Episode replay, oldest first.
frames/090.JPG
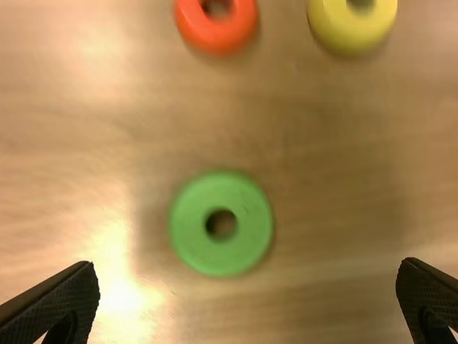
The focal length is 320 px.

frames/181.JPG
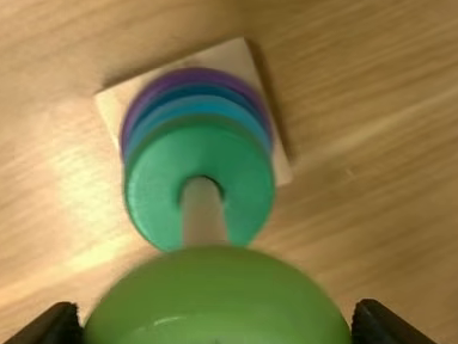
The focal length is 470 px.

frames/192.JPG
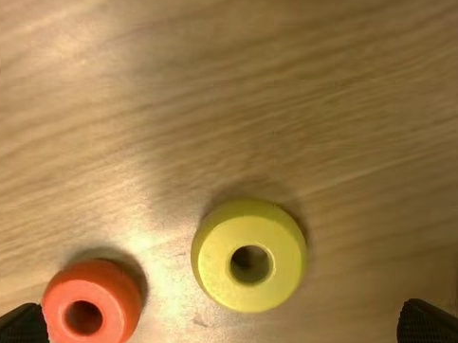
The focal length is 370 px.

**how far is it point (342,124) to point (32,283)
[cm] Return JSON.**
{"answer_cm": 16.1}

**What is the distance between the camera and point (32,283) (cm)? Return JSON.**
{"answer_cm": 17.2}

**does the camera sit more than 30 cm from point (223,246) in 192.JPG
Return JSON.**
{"answer": false}

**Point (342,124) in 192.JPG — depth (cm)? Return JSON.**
{"answer_cm": 16.0}

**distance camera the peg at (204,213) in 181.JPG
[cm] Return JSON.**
{"answer_cm": 14.5}

